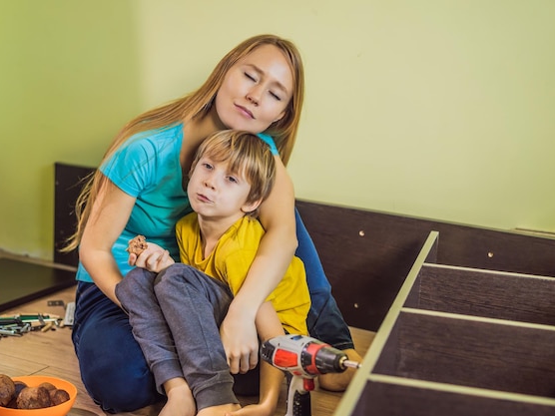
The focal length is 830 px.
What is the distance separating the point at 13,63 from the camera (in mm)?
2854

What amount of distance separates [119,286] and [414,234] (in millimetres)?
876

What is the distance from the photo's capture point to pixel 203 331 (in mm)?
1729

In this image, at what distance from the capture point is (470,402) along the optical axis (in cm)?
105

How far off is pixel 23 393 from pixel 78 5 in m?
1.49

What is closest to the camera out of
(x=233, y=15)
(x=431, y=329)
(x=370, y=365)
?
(x=370, y=365)

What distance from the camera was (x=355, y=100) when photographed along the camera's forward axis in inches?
92.6

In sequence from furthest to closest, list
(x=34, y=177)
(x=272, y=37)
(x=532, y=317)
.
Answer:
(x=34, y=177), (x=272, y=37), (x=532, y=317)

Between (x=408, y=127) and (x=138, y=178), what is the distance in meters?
0.79

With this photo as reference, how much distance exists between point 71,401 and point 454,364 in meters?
0.77

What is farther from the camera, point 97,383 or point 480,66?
point 480,66

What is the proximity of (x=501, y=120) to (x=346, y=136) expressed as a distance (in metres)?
0.44

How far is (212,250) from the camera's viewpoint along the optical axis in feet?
6.30

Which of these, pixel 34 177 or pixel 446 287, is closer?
pixel 446 287

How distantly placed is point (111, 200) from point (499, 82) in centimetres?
106

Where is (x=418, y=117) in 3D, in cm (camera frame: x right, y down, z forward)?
(39, -25, 228)

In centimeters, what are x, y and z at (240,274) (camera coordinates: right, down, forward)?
(-9, 15, 188)

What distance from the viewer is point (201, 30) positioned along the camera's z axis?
99.1 inches

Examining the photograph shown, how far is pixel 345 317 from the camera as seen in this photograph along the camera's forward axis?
8.12ft

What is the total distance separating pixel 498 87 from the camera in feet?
7.18

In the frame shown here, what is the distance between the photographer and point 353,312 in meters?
2.46

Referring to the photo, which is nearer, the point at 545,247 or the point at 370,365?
the point at 370,365

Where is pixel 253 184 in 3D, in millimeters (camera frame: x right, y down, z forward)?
(-56, -55, 1909)
